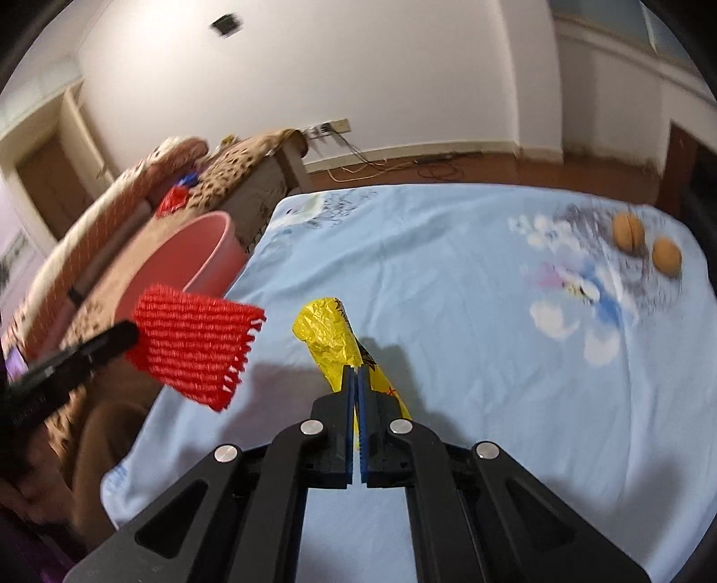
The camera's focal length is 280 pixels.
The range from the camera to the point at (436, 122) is 1295 mm.
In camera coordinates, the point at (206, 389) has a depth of 128 mm.
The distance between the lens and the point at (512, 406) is 131 mm.
